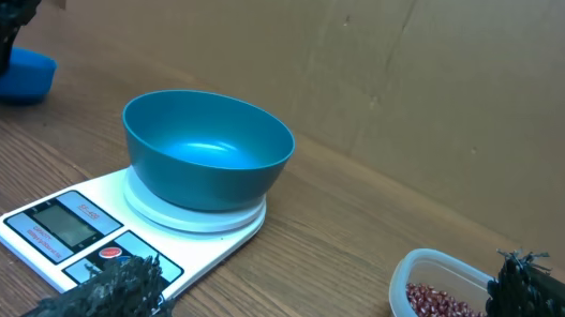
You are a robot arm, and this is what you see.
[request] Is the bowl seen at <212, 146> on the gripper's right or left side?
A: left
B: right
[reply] A
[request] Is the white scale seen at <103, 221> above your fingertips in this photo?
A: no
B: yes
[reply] B
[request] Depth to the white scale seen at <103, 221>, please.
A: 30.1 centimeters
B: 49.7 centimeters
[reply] A
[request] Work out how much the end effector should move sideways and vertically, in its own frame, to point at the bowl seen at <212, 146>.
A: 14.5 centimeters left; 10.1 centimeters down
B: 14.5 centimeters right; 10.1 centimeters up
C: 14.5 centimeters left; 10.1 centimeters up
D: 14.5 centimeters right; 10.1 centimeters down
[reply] A
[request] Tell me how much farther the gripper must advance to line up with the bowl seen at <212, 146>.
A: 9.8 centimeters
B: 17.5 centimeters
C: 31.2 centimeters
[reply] C
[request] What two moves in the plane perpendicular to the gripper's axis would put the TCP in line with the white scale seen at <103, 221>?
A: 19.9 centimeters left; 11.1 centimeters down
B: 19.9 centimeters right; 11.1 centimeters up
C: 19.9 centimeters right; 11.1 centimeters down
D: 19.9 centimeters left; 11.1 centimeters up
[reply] A
